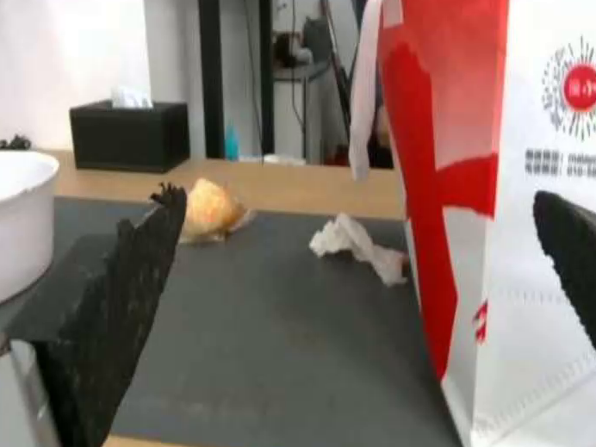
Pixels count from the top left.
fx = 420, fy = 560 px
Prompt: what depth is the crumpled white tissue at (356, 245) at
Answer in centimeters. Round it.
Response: 52

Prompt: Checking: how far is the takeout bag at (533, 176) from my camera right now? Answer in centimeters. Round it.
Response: 25

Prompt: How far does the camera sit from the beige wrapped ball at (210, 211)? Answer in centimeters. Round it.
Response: 58

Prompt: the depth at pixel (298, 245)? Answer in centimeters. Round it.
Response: 57

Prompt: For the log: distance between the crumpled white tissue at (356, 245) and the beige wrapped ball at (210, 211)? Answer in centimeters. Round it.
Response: 20

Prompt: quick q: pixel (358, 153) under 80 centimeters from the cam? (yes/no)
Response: Yes.

